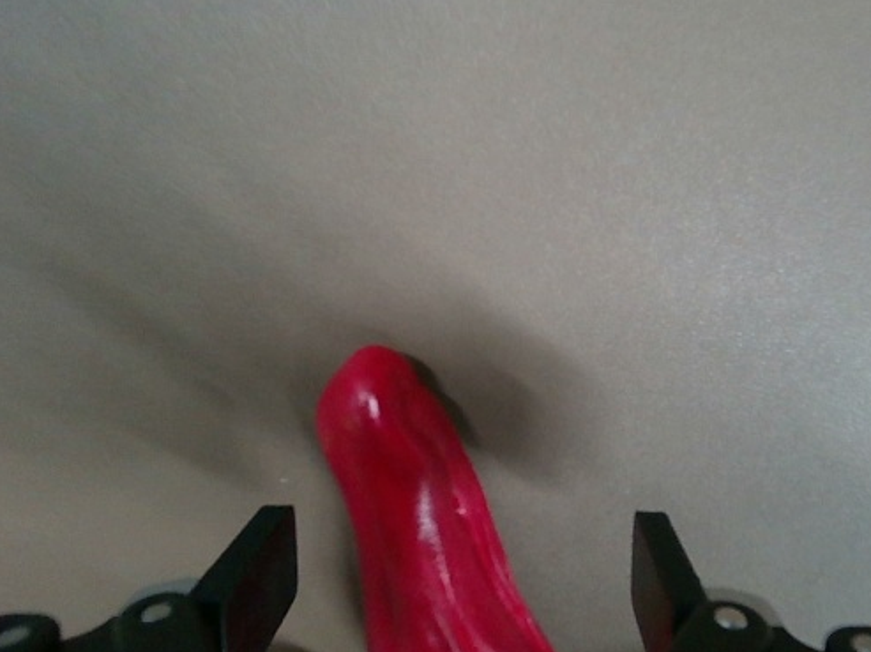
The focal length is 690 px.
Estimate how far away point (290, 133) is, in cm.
15.7
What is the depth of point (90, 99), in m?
0.153
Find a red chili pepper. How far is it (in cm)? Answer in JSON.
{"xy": [460, 647], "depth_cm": 15.5}
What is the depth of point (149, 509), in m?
0.175
